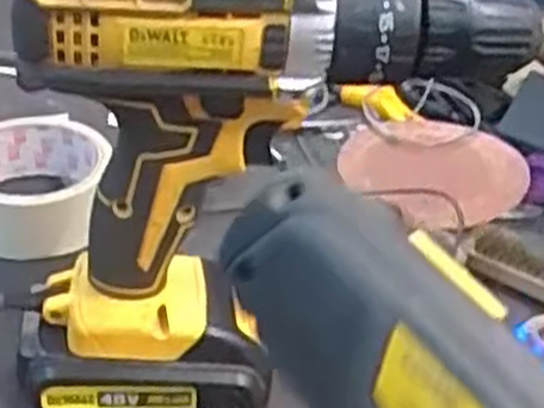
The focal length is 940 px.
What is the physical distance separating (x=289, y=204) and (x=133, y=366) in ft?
0.774

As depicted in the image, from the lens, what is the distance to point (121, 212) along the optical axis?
1.241ft

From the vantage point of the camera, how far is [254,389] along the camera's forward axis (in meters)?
0.410

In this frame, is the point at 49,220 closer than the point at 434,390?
No

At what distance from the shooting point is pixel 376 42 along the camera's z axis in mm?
335

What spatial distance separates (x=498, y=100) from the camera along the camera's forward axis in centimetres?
70.0

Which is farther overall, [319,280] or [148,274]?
[148,274]

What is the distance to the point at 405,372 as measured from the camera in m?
0.165

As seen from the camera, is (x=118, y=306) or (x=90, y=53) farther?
(x=118, y=306)

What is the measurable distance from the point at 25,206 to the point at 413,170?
0.842ft

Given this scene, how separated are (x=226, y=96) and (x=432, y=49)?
0.252ft

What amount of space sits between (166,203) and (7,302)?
0.310ft

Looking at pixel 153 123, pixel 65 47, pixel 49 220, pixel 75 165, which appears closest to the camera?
pixel 65 47

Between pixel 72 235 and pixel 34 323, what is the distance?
0.077 m

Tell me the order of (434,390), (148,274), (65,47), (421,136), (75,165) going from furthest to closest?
(421,136)
(75,165)
(148,274)
(65,47)
(434,390)

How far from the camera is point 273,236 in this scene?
0.595 feet

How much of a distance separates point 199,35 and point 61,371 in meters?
0.164

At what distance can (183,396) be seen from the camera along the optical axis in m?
0.408

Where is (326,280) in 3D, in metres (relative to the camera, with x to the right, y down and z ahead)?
(0.010, 0.014, 0.177)

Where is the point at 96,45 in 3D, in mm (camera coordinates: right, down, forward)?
(-62, -55, 323)

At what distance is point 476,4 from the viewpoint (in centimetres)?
34.8

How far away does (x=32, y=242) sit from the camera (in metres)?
0.489

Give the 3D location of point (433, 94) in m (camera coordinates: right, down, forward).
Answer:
(0.118, -0.080, 0.699)
